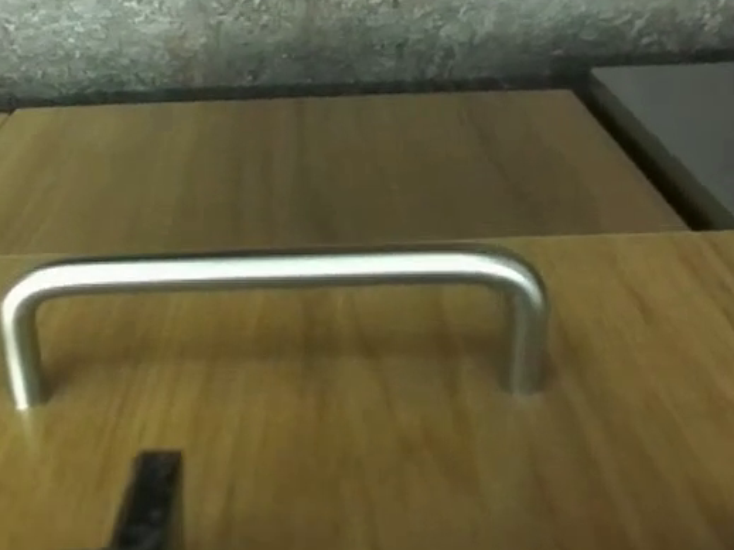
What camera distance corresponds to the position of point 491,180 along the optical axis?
694mm

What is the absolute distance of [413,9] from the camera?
0.911m

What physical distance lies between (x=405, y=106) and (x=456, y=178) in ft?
0.556

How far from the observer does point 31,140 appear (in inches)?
30.95

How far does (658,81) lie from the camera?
835mm

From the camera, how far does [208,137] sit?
0.782 meters

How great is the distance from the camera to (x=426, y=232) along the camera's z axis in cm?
61.8

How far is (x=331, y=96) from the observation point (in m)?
0.880

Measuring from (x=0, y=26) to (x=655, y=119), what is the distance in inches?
21.77

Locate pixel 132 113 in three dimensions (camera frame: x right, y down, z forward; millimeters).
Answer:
(-192, -131, 842)

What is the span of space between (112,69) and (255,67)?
12.8 centimetres

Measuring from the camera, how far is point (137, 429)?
0.653 feet

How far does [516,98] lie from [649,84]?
0.334 ft

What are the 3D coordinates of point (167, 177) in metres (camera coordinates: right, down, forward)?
(-0.136, -0.066, 0.698)

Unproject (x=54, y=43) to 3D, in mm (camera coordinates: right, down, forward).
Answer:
(-277, -205, 911)

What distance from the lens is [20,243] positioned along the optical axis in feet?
1.984

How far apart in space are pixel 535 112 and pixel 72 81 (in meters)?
0.406
